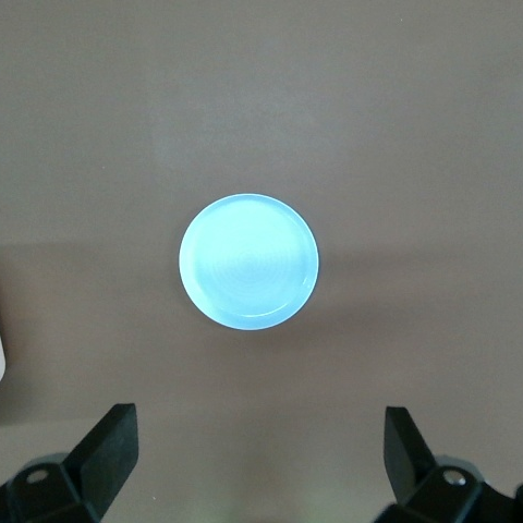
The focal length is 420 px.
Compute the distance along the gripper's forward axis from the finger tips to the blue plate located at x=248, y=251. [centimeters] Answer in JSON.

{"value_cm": 41.8}

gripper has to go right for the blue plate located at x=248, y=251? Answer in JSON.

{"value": false}

